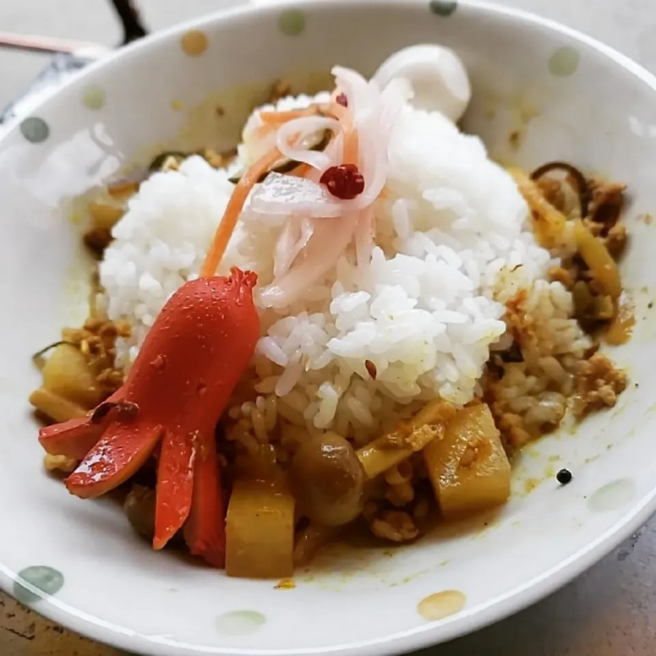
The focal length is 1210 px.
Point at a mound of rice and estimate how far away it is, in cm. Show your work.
Location: (359, 307)
Opposite edges: (103, 283), (568, 294)
Size in the image = √((568 − 103)² + (294 − 283)²) = 465 px
Actual size ≈ 11.6 cm
Depth = focal length × actual size ÷ size in the image = 1210 × 11.6 ÷ 465 = 30.2 cm
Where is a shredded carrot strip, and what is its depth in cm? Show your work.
Location: (236, 210)
Opposite edges: (200, 276), (274, 147)
Size in the image = √((274 − 200)² + (276 − 147)²) = 149 px
Actual size ≈ 3.7 cm
Depth = focal length × actual size ÷ size in the image = 1210 × 3.7 ÷ 149 = 30.0 cm
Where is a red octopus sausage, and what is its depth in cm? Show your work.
Location: (175, 410)
Opposite edges: (154, 545), (234, 268)
Size in the image = √((234 − 154)² + (545 − 268)²) = 288 px
Actual size ≈ 6.4 cm
Depth = focal length × actual size ÷ size in the image = 1210 × 6.4 ÷ 288 = 26.9 cm
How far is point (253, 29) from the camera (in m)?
0.36
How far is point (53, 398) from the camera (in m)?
0.30
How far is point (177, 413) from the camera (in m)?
0.27
